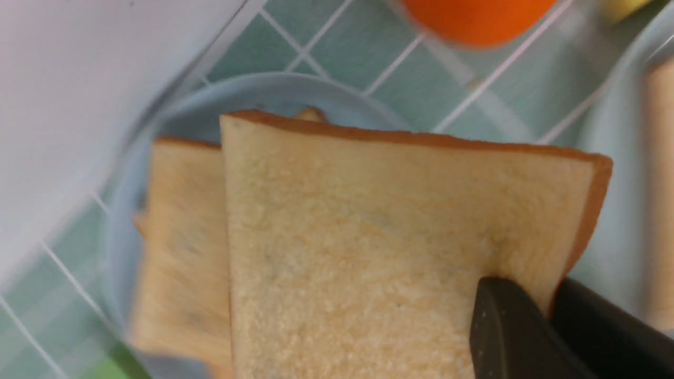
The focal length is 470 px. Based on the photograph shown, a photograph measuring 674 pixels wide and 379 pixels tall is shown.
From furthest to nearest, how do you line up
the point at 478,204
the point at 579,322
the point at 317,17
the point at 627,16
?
the point at 317,17
the point at 627,16
the point at 478,204
the point at 579,322

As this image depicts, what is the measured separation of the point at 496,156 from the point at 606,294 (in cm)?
14.4

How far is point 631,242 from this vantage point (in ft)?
0.74

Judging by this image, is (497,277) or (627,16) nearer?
(497,277)

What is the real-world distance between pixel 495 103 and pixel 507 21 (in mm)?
46

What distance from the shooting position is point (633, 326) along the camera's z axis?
91 mm

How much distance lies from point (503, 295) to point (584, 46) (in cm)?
16.7

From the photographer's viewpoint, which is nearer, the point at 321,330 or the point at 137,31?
the point at 321,330

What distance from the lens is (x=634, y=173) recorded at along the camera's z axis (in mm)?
221

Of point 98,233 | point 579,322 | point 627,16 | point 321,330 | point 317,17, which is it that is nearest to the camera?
point 579,322

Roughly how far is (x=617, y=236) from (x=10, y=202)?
12.02 inches

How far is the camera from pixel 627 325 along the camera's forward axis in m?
0.09

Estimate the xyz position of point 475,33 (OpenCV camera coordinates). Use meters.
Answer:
(0.057, -0.068, 0.201)

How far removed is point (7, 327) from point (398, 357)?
29.3cm

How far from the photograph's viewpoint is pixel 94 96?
0.23m

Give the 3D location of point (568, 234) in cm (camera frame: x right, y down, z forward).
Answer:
(5.4, 0.9, 11.4)

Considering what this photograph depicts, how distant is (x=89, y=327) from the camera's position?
29.6cm

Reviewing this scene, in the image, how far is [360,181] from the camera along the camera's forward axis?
0.13 metres

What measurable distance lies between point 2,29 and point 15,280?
192mm

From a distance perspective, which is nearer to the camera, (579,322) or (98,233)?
(579,322)

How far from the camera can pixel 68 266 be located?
297mm

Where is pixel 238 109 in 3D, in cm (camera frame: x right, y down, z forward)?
(-5.4, -4.6, 25.4)

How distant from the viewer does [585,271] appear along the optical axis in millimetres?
227
